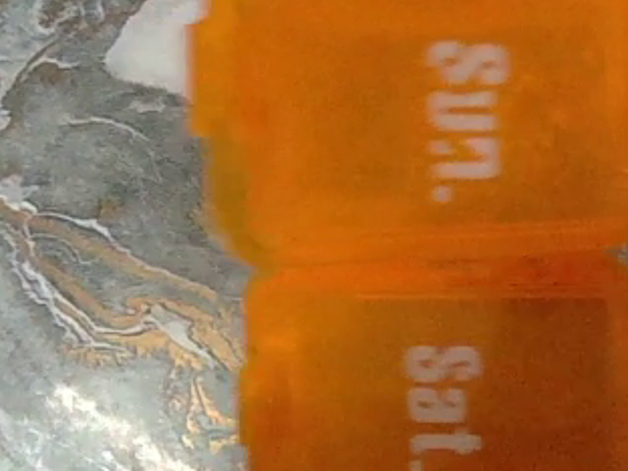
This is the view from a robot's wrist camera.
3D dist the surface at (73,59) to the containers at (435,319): 6.9 centimetres
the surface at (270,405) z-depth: 7.5 centimetres
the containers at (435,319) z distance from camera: 7.1 centimetres
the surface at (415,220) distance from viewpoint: 7.1 centimetres
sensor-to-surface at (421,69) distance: 7.0 centimetres
